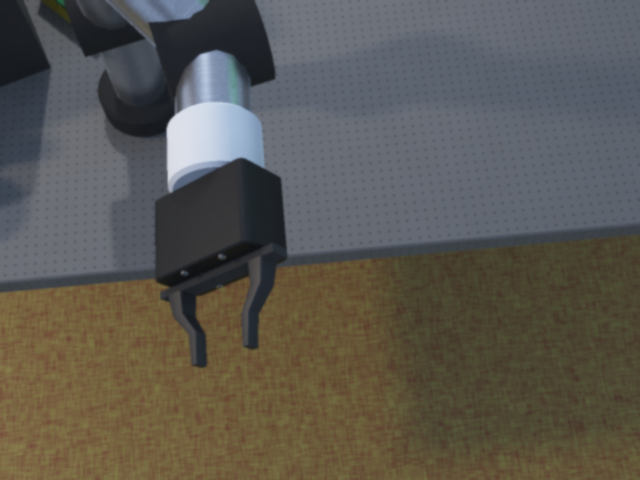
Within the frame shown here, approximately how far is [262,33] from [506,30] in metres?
0.47

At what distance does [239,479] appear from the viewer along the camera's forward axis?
1.62 metres

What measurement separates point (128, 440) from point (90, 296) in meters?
0.30

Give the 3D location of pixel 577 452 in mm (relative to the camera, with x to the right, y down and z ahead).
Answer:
(474, 391, 1630)

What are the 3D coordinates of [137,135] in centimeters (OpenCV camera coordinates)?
(-19.8, -11.3, 96.0)

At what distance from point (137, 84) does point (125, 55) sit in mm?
51

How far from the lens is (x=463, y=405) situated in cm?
166.7

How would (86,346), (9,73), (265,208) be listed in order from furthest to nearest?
(86,346) → (9,73) → (265,208)

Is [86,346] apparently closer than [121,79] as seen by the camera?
No

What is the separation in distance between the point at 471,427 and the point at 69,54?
102.3 cm

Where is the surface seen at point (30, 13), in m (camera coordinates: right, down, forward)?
(-0.338, -0.265, 1.035)

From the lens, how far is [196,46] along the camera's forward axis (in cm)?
63.1

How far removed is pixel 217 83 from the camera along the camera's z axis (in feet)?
2.03

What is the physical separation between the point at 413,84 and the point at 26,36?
1.385 ft

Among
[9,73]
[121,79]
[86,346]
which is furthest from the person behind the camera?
[86,346]

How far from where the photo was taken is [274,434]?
165.1cm

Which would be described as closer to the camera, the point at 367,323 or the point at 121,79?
the point at 121,79

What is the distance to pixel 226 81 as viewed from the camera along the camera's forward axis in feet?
2.05

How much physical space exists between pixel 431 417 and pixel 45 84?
3.223 feet

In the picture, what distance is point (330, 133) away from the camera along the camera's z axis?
3.169 feet

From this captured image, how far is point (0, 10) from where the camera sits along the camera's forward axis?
35.34 inches

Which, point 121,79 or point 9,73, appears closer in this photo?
point 121,79

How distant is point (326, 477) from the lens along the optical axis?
1.62m
